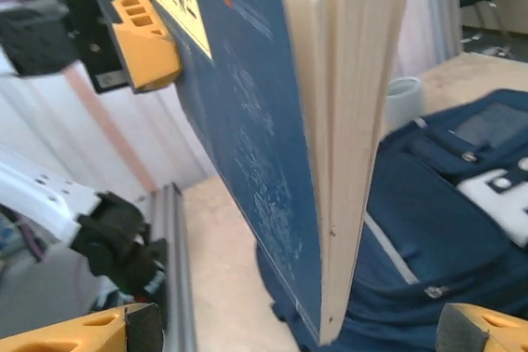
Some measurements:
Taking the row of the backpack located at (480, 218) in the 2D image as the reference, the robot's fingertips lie below it.
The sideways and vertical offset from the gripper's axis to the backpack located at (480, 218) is 18cm right and 11cm down.
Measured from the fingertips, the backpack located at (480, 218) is 33cm away.
